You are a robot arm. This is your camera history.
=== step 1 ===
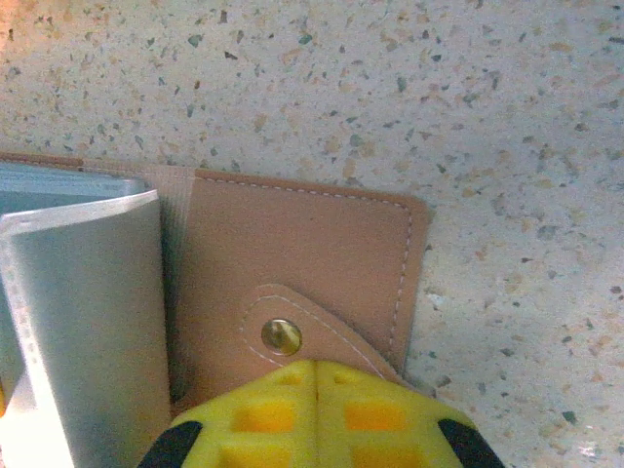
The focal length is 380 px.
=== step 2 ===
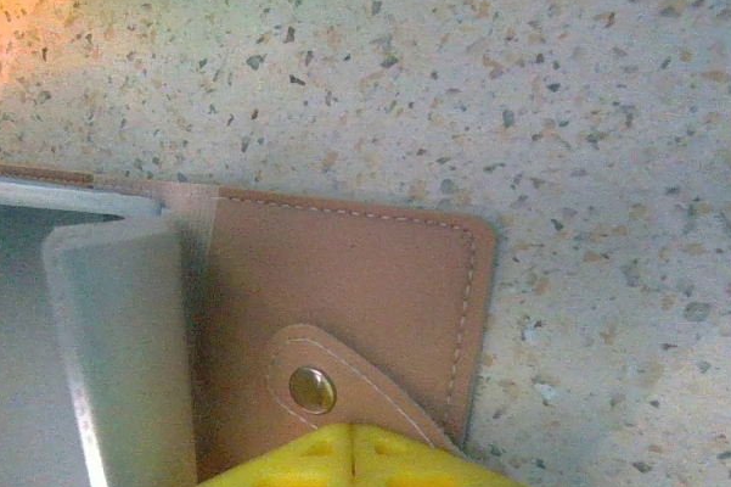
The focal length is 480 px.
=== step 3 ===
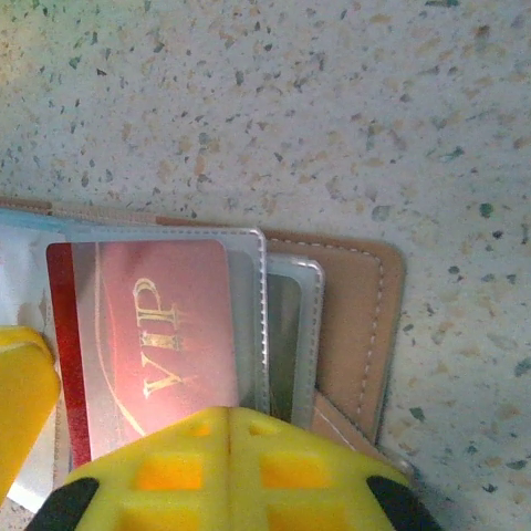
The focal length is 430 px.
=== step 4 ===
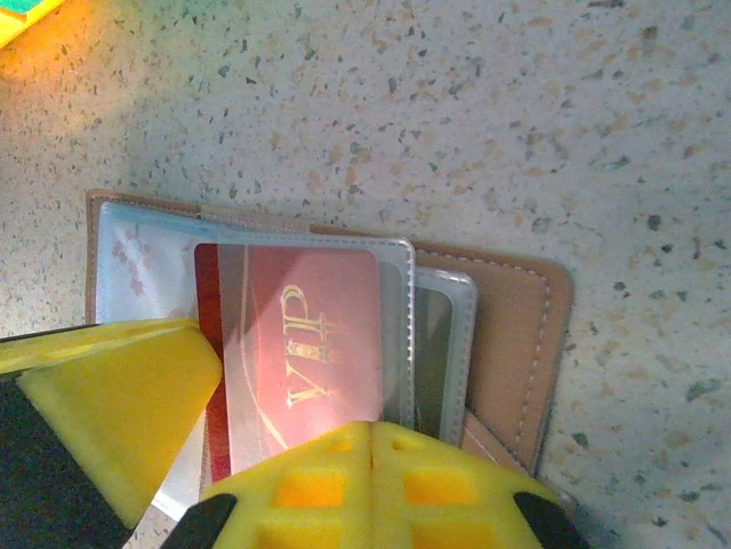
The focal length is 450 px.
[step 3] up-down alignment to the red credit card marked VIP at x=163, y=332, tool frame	1.7 cm up
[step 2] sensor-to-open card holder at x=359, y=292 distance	9.5 cm
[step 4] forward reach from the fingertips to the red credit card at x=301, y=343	1.3 cm
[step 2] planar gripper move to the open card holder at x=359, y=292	0.1 cm to the right, 2.7 cm up
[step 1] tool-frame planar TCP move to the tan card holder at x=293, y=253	0.6 cm to the left, 2.5 cm up
